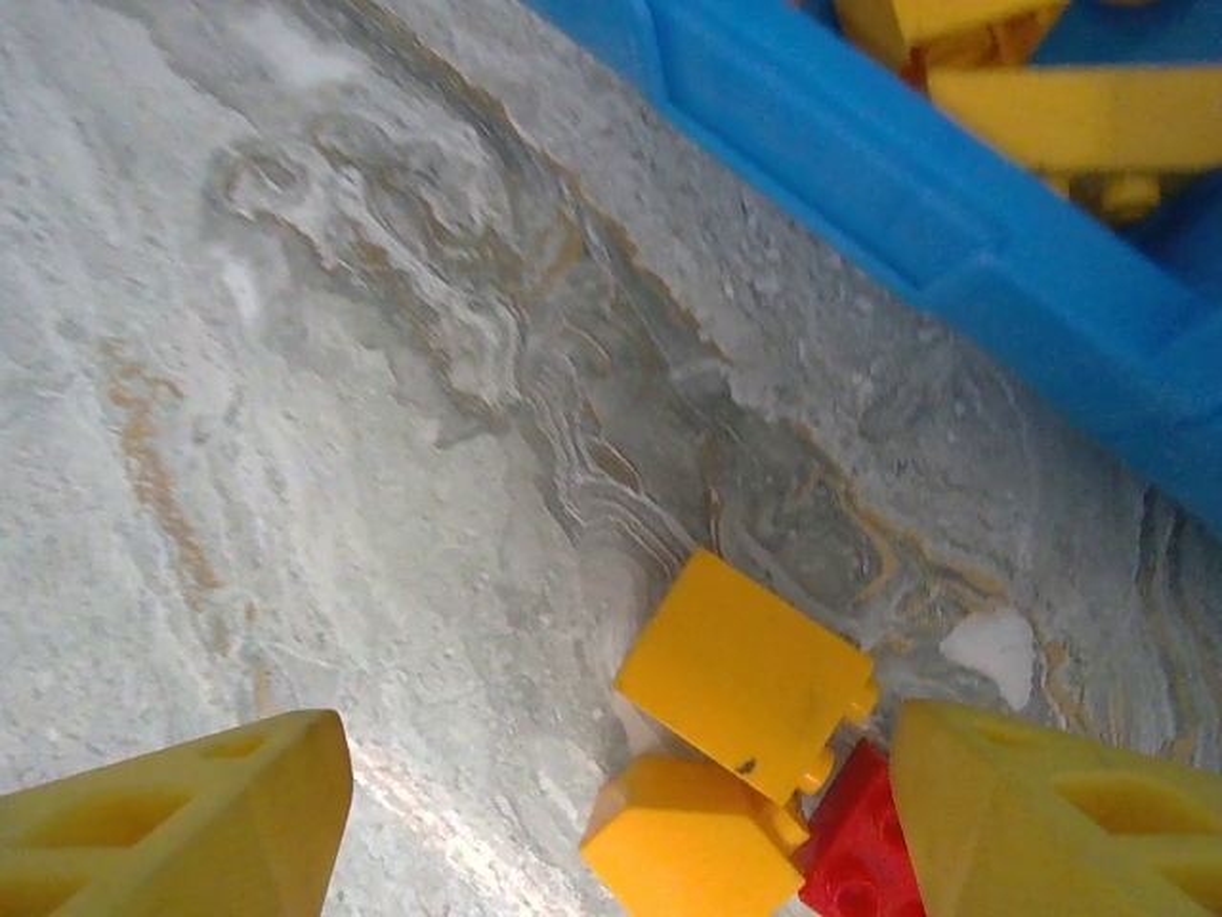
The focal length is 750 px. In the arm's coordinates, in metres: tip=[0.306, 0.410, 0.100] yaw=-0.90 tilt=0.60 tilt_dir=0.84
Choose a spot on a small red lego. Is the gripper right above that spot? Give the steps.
Small red lego: at (854, 864)
Where the gripper would land: (650, 684)
Gap right in the image ~ 0.038 m
Gap up in the image ~ -0.036 m
Image right, in the arm's axes = (cos(yaw), sin(yaw)) = (cos(-0.90), sin(-0.90)) = (0.622, -0.783)
Image up, in the arm's axes = (-sin(yaw), cos(yaw)) = (0.783, 0.622)
Move = gap right * image right + gap up * image up = 0.038 * (0.622, -0.783) + (-0.036) * (0.783, 0.622) = (-0.005, -0.052) m
New position = tip + move = (0.306, 0.410) + (-0.005, -0.052) = (0.301, 0.358) m
Length of the move = sqrt((-0.005)**2 + (-0.052)**2) = 0.052 m
Lined up (within 0.02 m)? 0.052 >= 0.02, so no
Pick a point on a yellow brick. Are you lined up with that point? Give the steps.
Yellow brick: at (680, 839)
Where the gripper would land: (650, 684)
Gap right in the image ~ 0.005 m
Gap up in the image ~ -0.028 m
Image right, in the arm's axes = (cos(yaw), sin(yaw)) = (cos(-0.90), sin(-0.90)) = (0.622, -0.783)
Image up, in the arm's axes = (-sin(yaw), cos(yaw)) = (0.783, 0.622)
Move = gap right * image right + gap up * image up = 0.005 * (0.622, -0.783) + (-0.028) * (0.783, 0.622) = (-0.019, -0.021) m
New position = tip + move = (0.306, 0.410) + (-0.019, -0.021) = (0.287, 0.389) m
Length of the move = sqrt((-0.019)**2 + (-0.021)**2) = 0.028 m
Lined up (within 0.02 m)? 0.028 >= 0.02, so no
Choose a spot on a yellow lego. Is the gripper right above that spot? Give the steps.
Yellow lego: at (753, 682)
Where the gripper would land: (650, 684)
Gap right in the image ~ 0.019 m
Gap up in the image ~ 0.000 m
Image right, in the arm's axes = (cos(yaw), sin(yaw)) = (cos(-0.90), sin(-0.90)) = (0.622, -0.783)
Image up, in the arm's axes = (-sin(yaw), cos(yaw)) = (0.783, 0.622)
Move = gap right * image right + gap up * image up = 0.019 * (0.622, -0.783) + 0.000 * (0.783, 0.622) = (0.012, -0.015) m
New position = tip + move = (0.306, 0.410) + (0.012, -0.015) = (0.318, 0.395) m
Length of the move = sqrt(0.012**2 + (-0.015)**2) = 0.019 m
Lined up (within 0.02 m)? 0.019 < 0.02, so yes
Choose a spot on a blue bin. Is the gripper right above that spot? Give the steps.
Blue bin: at (1104, 319)
Where the gripper would land: (650, 684)
Gap right in the image ~ 0.072 m
Gap up in the image ~ 0.057 m
Image right, in the arm's axes = (cos(yaw), sin(yaw)) = (cos(-0.90), sin(-0.90)) = (0.622, -0.783)
Image up, in the arm's axes = (-sin(yaw), cos(yaw)) = (0.783, 0.622)
Move = gap right * image right + gap up * image up = 0.072 * (0.622, -0.783) + 0.057 * (0.783, 0.622) = (0.089, -0.021) m
New position = tip + move = (0.306, 0.410) + (0.089, -0.021) = (0.395, 0.389) m
Length of the move = sqrt(0.089**2 + (-0.021)**2) = 0.091 m
Lined up (within 0.02 m)? 0.091 >= 0.02, so no
